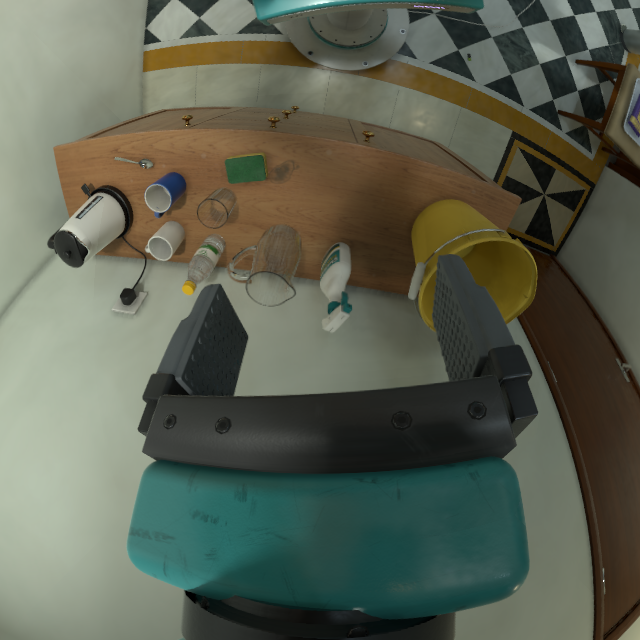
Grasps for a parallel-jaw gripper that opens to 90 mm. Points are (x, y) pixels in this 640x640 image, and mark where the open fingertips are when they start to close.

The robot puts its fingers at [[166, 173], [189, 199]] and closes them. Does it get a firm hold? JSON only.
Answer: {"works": false, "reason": "slips"}

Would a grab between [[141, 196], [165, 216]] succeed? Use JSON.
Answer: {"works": false, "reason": "off_balance"}

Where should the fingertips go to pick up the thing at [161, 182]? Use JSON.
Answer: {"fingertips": [[153, 180], [174, 206]]}

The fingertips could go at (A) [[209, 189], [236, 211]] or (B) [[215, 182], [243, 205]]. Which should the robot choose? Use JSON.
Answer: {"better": "A", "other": "slips"}

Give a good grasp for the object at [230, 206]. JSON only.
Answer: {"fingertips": [[210, 189], [236, 210]]}

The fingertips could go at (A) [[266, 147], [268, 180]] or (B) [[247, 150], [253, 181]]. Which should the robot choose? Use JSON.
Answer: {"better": "B", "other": "off_balance"}

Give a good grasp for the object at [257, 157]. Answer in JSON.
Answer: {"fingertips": [[243, 149], [252, 182]]}

